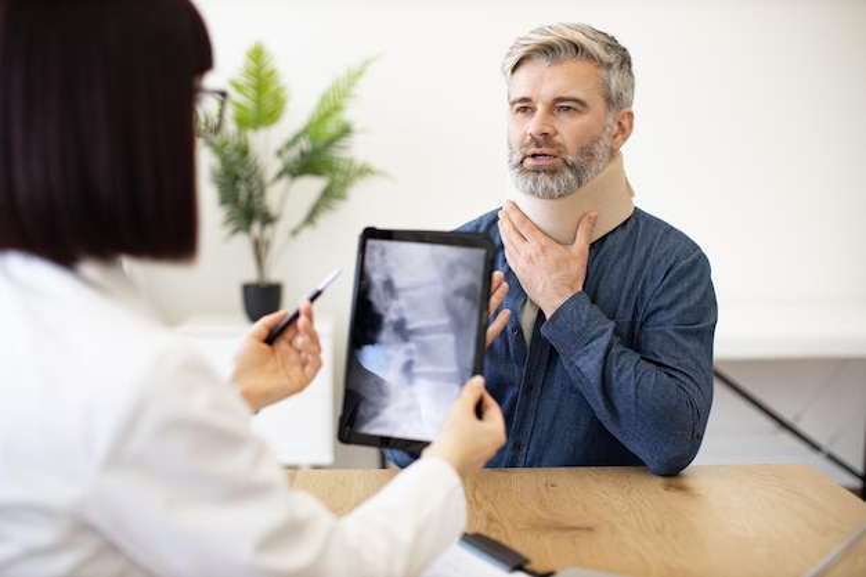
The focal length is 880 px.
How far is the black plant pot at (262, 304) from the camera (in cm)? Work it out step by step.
Opposite edges: (242, 300), (281, 300)
True size ~ 14.0 cm
Apparent size = 281 - 242 = 39 px
Distance = focal length * true size / apparent size = 880 * 14.0 / 39 = 315.9 cm
